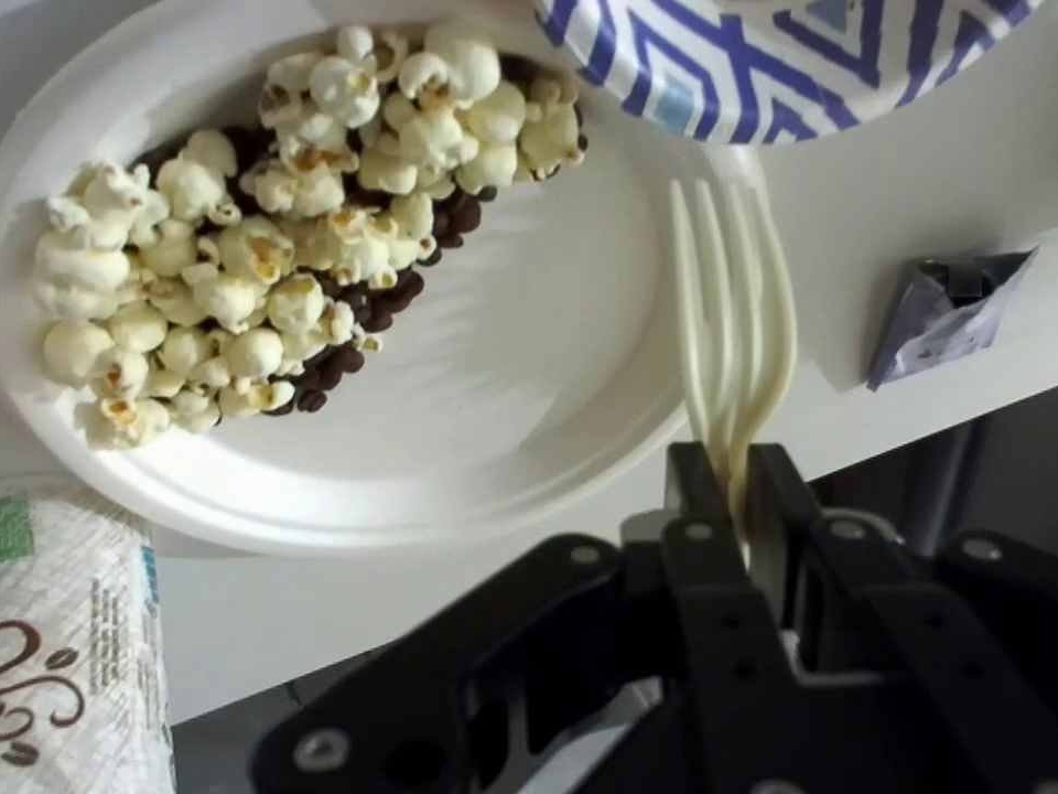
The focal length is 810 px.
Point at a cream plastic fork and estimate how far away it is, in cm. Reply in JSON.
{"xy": [734, 271], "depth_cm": 17.8}
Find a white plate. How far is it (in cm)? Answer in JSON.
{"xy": [514, 398], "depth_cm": 30.0}
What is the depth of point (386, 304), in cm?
24.4
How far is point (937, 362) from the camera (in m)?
0.355
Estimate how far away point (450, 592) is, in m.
0.400
